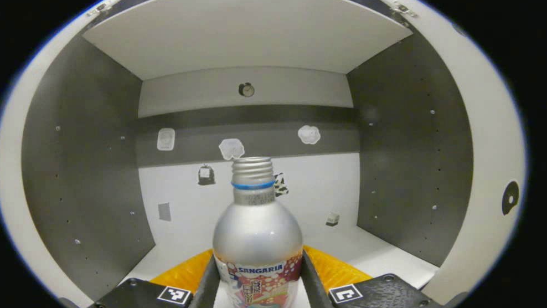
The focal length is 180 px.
How do the surface at [290, 246] and the surface at [361, 260] compare, which is closer to the camera?
the surface at [290, 246]
The surface at [224, 224] vs the surface at [136, 137], which is nearer the lens?
the surface at [224, 224]
Find the real distance, not the image one, between the surface at [184, 58] and the surface at [224, 224].
33.7cm
